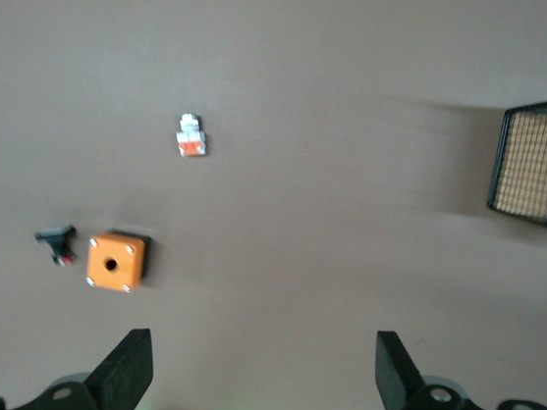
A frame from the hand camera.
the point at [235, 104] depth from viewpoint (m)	0.606
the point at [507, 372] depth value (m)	0.636
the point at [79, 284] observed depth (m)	0.676
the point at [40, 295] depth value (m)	0.686
